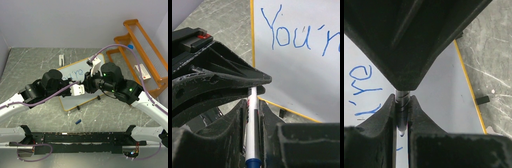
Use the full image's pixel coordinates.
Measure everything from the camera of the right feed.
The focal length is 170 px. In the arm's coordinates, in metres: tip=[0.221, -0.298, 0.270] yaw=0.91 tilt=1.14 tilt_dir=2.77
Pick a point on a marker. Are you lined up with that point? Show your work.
Marker: at (402, 114)
Where the gripper would land, going straight down: (467, 103)
Gap right in the picture ≈ 0.025 m, after correcting for the viewing angle (in raw pixels, the point is left of the landing spot)
Gap up in the picture ≈ -0.012 m
Picture right, in the arm's axes = (cos(yaw), sin(yaw)) = (cos(0.91), sin(0.91)) = (0.614, 0.790)
Picture up, in the arm's axes = (-sin(yaw), cos(yaw)) = (-0.790, 0.614)
Move = gap right × picture right + gap up × picture up = 0.025 × (0.614, 0.790) + (-0.012) × (-0.790, 0.614) = (0.025, 0.012) m
Goal = tip + move = (0.221, -0.298) + (0.025, 0.012) = (0.246, -0.286) m
Distance to move = √(0.025² + 0.012²) = 0.028 m
Lined up (within 0.02 m)? 0.028 ≥ 0.02, so no
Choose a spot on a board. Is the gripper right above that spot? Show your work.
Board: at (434, 88)
Where the gripper would land, going straight down: (467, 103)
Gap right in the picture ≈ -0.047 m
Gap up in the picture ≈ 0.027 m
Picture right, in the arm's axes = (cos(yaw), sin(yaw)) = (cos(0.91), sin(0.91)) = (0.614, 0.790)
Picture up, in the arm's axes = (-sin(yaw), cos(yaw)) = (-0.790, 0.614)
Move = gap right × picture right + gap up × picture up = -0.047 × (0.614, 0.790) + 0.027 × (-0.790, 0.614) = (-0.050, -0.021) m
Goal = tip + move = (0.221, -0.298) + (-0.050, -0.021) = (0.171, -0.319) m
Distance to move = √((-0.050)² + (-0.021)²) = 0.054 m
Lined up (within 0.02 m)? 0.054 ≥ 0.02, so no
